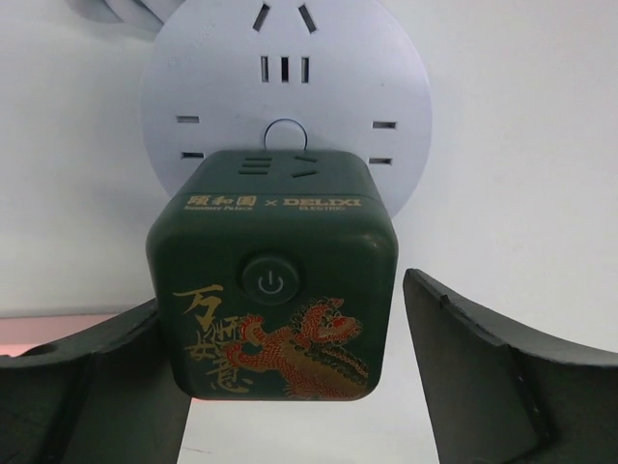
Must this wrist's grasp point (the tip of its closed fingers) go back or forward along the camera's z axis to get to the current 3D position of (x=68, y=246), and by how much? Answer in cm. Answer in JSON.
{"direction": "forward", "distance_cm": 3.7}

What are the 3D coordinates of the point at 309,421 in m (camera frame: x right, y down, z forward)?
(0.000, 0.124, 0.238)

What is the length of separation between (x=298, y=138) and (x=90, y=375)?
0.285ft

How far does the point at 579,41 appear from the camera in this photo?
5.21 inches

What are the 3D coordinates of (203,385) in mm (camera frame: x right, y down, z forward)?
(-27, 40, 95)

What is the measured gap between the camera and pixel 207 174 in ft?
0.333

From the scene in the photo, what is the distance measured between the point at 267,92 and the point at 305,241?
62mm

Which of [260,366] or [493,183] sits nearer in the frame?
[260,366]

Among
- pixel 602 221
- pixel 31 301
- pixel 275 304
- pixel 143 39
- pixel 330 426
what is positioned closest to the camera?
pixel 275 304

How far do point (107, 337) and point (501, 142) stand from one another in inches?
5.94

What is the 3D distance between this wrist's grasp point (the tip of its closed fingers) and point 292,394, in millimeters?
58

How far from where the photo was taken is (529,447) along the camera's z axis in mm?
68

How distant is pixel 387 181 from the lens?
0.433 feet

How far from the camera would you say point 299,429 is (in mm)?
243

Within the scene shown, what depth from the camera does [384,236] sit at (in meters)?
0.079

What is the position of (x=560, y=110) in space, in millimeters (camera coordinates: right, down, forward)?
(96, -45, 143)

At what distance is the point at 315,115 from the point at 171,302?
0.072 metres

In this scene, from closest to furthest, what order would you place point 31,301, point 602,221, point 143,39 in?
point 143,39
point 602,221
point 31,301

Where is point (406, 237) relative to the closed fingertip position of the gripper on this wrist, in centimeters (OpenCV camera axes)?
(4.6, -1.4, 2.3)

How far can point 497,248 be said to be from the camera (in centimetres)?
17.3

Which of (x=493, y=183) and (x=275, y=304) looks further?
(x=493, y=183)

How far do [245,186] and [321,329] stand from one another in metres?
0.039

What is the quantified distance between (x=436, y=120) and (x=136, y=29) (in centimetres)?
11.8

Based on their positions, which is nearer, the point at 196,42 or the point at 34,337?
the point at 196,42

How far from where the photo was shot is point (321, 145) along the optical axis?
0.413 feet

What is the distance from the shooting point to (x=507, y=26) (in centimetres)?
13.1

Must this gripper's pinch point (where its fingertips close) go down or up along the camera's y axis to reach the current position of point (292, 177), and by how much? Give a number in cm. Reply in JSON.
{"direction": "up", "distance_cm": 3.1}
